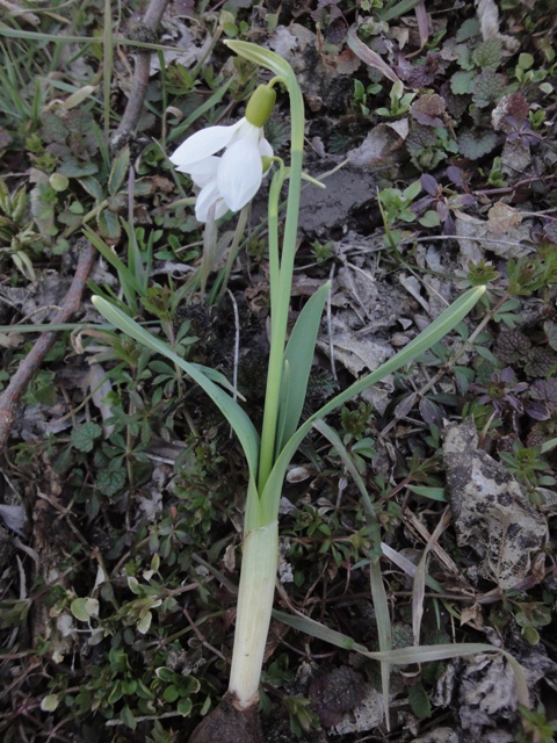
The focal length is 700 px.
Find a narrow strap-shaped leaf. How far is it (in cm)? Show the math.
Pixel: (374, 567)
Edges: (323, 420), (388, 727)
Size in the image = sqrt((388 - 323)**2 + (727 - 420)**2) = 314 px
Actual size ~ 8.4 cm
Depth = focal length * actual size / size in the image = 700 * 8.4 / 314 = 18.7 cm
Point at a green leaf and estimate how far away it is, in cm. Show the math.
Pixel: (405, 651)
Edges: (273, 614), (523, 675)
Size in the image = sqrt((523 - 273)**2 + (675 - 614)**2) = 257 px
Actual size ~ 6.6 cm
Depth = focal length * actual size / size in the image = 700 * 6.6 / 257 = 18.0 cm
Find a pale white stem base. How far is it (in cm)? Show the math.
Pixel: (254, 612)
Edges: (240, 707), (263, 526)
Size in the image = sqrt((263 - 240)**2 + (707 - 526)**2) = 182 px
Actual size ~ 4.7 cm
Depth = focal length * actual size / size in the image = 700 * 4.7 / 182 = 18.1 cm
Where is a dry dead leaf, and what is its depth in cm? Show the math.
Pixel: (491, 510)
Edges: (451, 424), (522, 578)
Size in the image = sqrt((522 - 451)**2 + (578 - 424)**2) = 170 px
Actual size ~ 4.9 cm
Depth = focal length * actual size / size in the image = 700 * 4.9 / 170 = 20.2 cm
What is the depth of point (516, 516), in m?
0.199
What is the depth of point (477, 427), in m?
0.207
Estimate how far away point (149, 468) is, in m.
0.223
